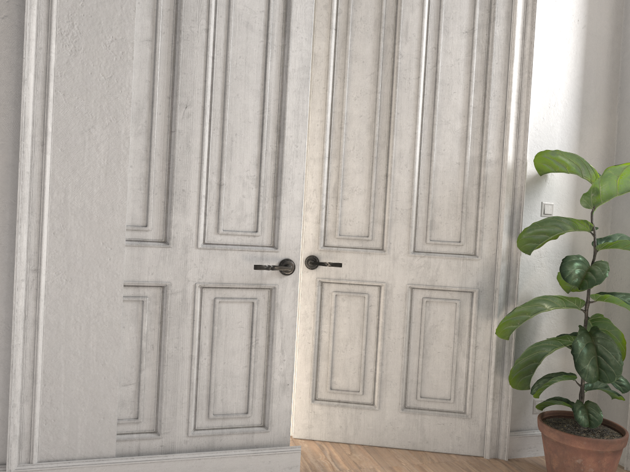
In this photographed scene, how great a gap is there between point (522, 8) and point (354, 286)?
171 centimetres

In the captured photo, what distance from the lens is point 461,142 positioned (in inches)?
115

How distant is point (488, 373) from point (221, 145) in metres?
1.82

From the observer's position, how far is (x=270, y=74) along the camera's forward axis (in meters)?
2.53

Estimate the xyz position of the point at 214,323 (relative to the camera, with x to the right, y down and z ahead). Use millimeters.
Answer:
(-460, 380, 2496)

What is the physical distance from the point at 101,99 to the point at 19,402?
129 centimetres

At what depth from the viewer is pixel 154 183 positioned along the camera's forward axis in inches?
94.7

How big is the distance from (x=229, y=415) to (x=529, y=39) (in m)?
2.42

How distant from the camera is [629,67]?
3.00m

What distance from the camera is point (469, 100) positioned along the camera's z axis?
290 cm

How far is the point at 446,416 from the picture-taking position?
9.61 feet

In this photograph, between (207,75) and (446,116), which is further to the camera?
(446,116)

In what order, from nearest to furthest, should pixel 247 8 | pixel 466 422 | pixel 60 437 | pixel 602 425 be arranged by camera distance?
1. pixel 60 437
2. pixel 247 8
3. pixel 602 425
4. pixel 466 422

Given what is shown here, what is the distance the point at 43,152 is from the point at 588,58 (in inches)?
110

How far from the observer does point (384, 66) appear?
9.70 feet

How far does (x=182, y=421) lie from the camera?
2462 millimetres

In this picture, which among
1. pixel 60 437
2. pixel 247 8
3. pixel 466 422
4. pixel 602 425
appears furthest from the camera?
pixel 466 422

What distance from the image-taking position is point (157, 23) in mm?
2372

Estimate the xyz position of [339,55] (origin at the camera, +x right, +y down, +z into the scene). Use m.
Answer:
(0.13, -1.02, 2.98)

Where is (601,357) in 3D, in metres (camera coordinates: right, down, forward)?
(1.27, 0.52, 2.42)

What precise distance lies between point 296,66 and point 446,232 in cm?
117

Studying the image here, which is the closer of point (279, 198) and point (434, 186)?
point (279, 198)
